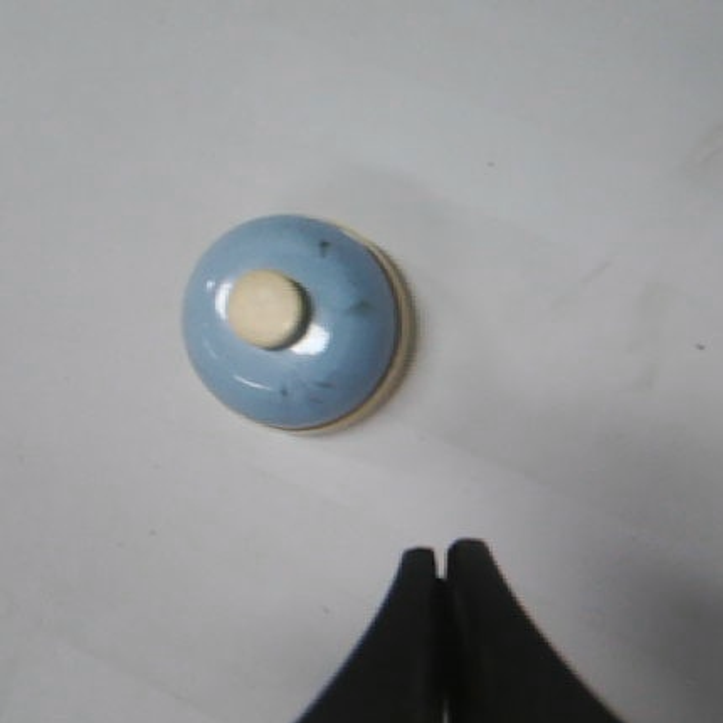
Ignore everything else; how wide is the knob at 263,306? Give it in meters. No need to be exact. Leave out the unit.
0.02
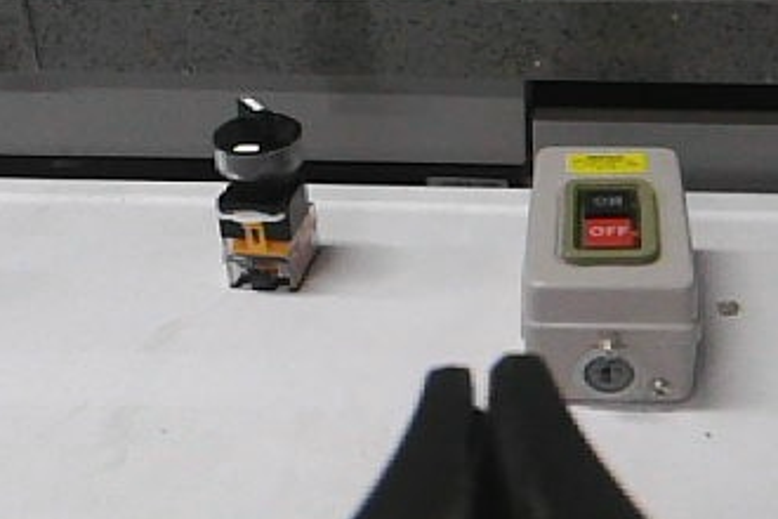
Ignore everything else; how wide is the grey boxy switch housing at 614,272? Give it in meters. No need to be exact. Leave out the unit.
0.06
